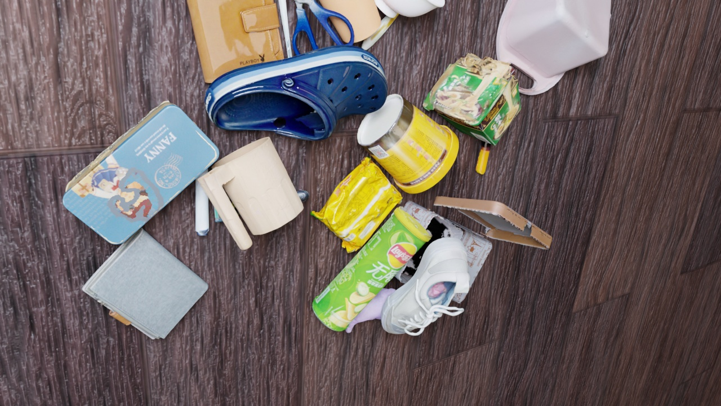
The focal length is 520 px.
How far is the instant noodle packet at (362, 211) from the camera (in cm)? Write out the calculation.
Edge pixels: (386, 176), (330, 231)
Real span across the line of sight ~ 12.3 cm
Span in pixels = sqrt((386 - 330)**2 + (231 - 176)**2) = 78 px
Depth = focal length * real span / span in pixels = 520 * 12.3 / 78 = 82.0 cm
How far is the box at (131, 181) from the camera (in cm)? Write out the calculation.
Edge pixels: (83, 223), (196, 124)
Real span across the line of sight ~ 17.7 cm
Span in pixels = sqrt((196 - 83)**2 + (223 - 124)**2) = 150 px
Depth = focal length * real span / span in pixels = 520 * 17.7 / 150 = 61.4 cm
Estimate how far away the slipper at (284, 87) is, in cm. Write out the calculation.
Edge pixels: (210, 119), (386, 78)
Real span across the line of sight ~ 23.2 cm
Span in pixels = sqrt((386 - 210)**2 + (119 - 78)**2) = 181 px
Depth = focal length * real span / span in pixels = 520 * 23.2 / 181 = 66.7 cm
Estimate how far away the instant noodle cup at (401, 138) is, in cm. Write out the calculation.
Edge pixels: (367, 113), (434, 186)
Real span across the line of sight ~ 14.7 cm
Span in pixels = sqrt((434 - 367)**2 + (186 - 113)**2) = 99 px
Depth = focal length * real span / span in pixels = 520 * 14.7 / 99 = 77.2 cm
